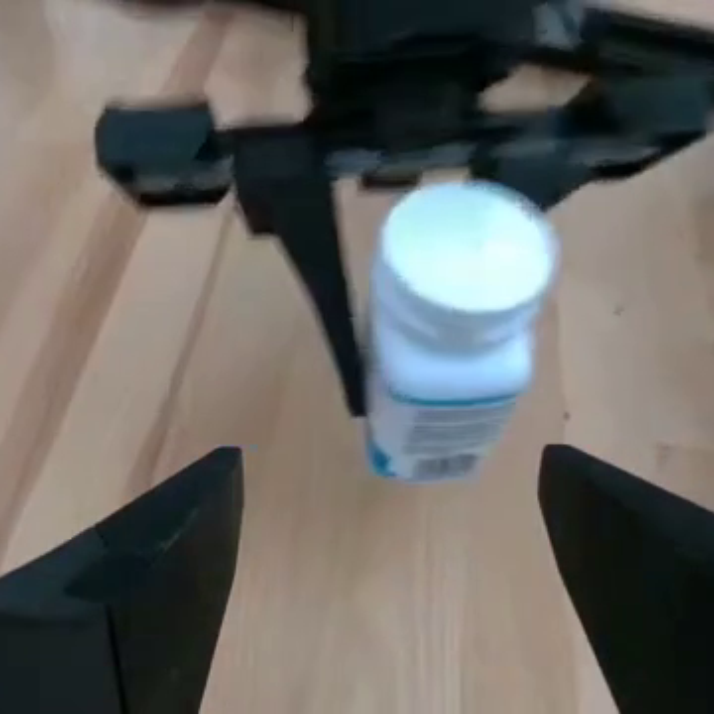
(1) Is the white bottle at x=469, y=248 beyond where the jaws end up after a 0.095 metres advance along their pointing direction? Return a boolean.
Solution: false
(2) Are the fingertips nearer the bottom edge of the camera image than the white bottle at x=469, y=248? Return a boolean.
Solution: true
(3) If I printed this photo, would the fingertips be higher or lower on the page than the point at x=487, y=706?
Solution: higher
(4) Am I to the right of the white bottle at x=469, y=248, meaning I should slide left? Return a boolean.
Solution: false
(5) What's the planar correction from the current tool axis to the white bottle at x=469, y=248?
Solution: 0.020 metres right / 0.029 metres up
